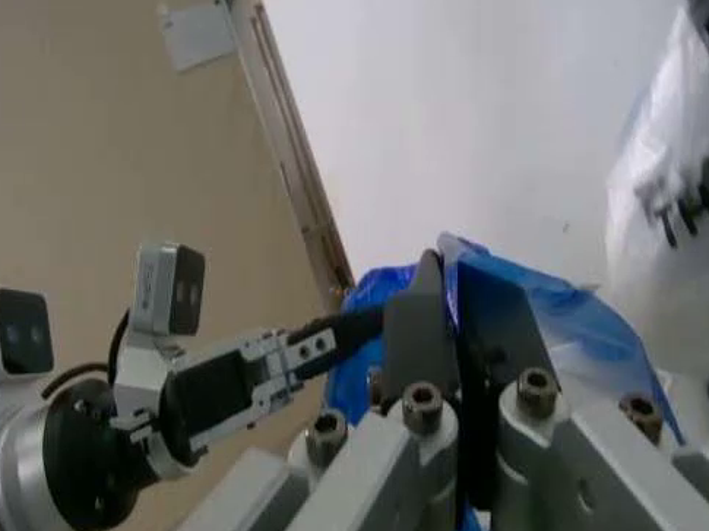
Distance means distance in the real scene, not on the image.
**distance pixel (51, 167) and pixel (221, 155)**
Around 65.3cm

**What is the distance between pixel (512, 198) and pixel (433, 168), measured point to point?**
Around 14.4cm

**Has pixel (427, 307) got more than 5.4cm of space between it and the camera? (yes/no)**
Yes

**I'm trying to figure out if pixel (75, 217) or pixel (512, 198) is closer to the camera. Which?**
Pixel (512, 198)

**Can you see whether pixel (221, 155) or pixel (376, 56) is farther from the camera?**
Pixel (221, 155)

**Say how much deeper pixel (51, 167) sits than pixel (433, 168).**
Around 129.4cm

